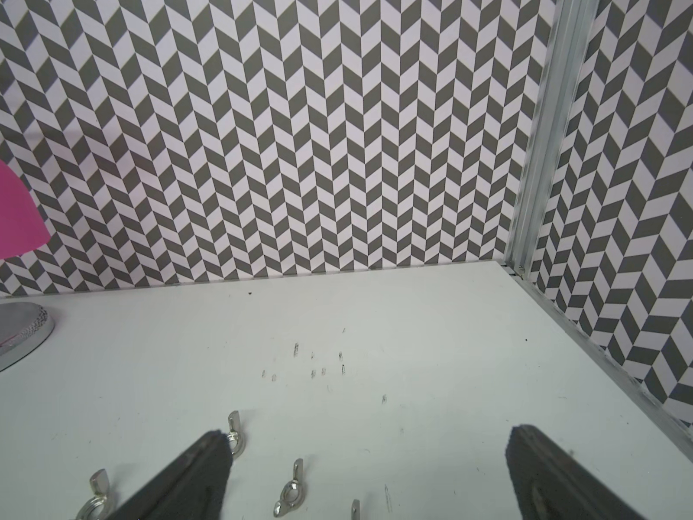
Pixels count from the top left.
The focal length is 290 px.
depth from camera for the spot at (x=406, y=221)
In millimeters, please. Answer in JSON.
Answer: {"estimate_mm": 478}
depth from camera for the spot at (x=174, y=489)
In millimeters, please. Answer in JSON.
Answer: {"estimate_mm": 63}
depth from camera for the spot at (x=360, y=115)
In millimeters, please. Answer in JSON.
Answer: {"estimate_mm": 413}
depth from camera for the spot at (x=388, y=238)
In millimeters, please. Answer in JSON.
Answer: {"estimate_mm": 490}
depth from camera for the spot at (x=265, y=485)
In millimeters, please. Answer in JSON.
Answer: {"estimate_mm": 213}
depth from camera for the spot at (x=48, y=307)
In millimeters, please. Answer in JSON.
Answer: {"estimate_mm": 430}
